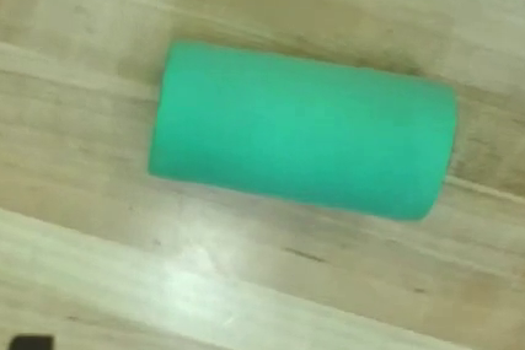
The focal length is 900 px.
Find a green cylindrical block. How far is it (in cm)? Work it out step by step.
Location: (305, 129)
Edges: (158, 103), (451, 156)
Size in pixels = sqrt((451 - 158)^2 + (156 - 103)^2) = 298 px
Real size: about 7.4 cm
Distance = focal length * real size / size in pixels = 900 * 7.4 / 298 = 22.3 cm
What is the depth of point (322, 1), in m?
0.243
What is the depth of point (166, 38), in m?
0.254
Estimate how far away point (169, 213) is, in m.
0.281
